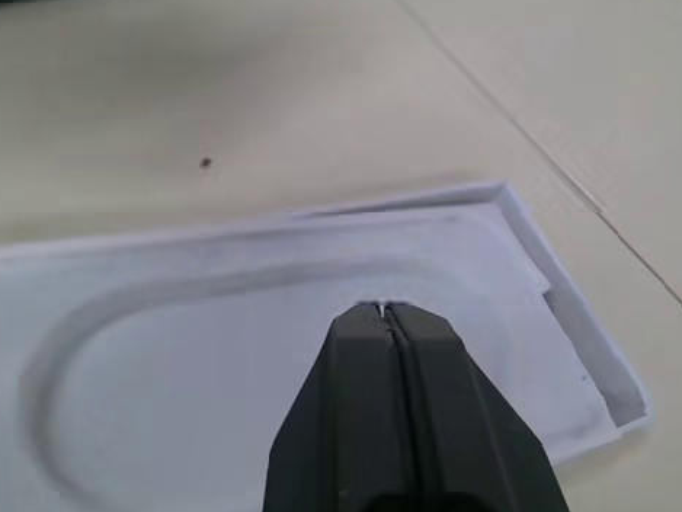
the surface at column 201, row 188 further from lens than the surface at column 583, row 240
no
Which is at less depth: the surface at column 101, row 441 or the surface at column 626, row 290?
The surface at column 101, row 441 is closest.
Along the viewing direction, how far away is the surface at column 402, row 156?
I'd say 0.232 m.
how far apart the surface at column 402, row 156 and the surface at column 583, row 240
~0.081 m
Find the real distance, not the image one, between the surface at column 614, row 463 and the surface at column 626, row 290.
Straight line: 0.076 m.
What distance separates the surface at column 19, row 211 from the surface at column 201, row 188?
About 0.055 m.
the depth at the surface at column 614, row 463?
It's about 0.170 m away.
